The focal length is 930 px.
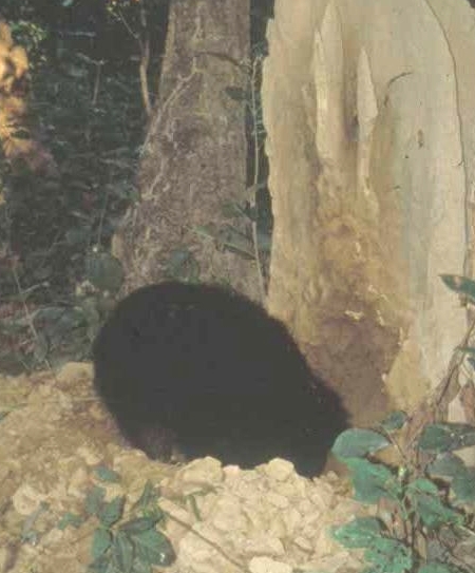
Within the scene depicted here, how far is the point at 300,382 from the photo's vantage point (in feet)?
9.71

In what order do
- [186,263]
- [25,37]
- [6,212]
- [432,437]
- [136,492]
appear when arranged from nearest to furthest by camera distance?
1. [432,437]
2. [136,492]
3. [186,263]
4. [6,212]
5. [25,37]

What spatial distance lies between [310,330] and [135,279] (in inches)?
32.5

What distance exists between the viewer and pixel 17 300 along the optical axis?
4.91 meters

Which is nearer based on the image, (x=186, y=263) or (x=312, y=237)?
(x=312, y=237)

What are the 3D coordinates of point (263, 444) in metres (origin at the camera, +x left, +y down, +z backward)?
(-0.08, 0.51, -3.02)

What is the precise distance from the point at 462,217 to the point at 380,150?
303 millimetres

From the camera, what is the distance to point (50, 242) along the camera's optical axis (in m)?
5.47

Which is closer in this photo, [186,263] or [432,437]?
[432,437]

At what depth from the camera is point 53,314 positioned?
3635 mm

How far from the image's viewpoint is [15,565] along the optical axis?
254cm

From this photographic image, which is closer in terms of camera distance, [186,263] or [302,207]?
[302,207]

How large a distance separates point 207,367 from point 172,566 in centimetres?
88

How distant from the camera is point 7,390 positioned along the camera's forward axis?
3.27 meters

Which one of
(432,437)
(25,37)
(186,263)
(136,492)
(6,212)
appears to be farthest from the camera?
(25,37)

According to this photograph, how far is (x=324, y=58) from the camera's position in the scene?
103 inches

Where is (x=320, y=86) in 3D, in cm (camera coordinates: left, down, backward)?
(-24, -57, -265)

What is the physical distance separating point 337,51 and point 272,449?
49.2 inches

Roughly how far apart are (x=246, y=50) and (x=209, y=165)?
1.44 feet

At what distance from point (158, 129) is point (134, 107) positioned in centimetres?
456

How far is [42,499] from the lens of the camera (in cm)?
272

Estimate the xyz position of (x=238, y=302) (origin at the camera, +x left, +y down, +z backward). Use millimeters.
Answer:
(-2, 56, -3307)

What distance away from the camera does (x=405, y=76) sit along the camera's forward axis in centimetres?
249
